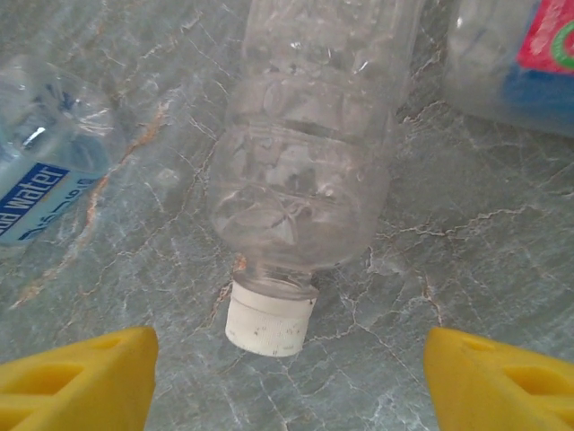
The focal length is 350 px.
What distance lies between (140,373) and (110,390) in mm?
13

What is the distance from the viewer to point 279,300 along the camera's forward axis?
0.385 feet

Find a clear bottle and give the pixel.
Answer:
(309, 171)

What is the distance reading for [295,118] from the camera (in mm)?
107

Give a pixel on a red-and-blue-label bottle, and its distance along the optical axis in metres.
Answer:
(516, 63), 0.091 metres

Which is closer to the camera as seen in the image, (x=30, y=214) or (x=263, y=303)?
(x=263, y=303)

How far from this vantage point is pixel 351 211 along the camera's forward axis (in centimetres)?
10.6

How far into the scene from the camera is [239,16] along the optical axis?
18.6cm

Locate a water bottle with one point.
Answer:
(40,171)

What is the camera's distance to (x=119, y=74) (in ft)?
0.712

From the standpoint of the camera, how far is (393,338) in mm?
143

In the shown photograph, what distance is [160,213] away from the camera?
0.639 feet

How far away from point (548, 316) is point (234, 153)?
124 mm

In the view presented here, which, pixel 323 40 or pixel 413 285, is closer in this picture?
pixel 323 40

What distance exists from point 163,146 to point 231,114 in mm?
95

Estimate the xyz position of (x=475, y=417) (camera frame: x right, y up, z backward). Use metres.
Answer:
(0.037, -0.041, -0.070)

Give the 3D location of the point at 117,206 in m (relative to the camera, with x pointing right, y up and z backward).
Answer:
(-0.103, 0.003, -0.208)

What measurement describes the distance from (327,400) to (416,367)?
0.135ft

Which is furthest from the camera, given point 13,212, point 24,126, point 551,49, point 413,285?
point 13,212

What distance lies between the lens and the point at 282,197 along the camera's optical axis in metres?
0.107
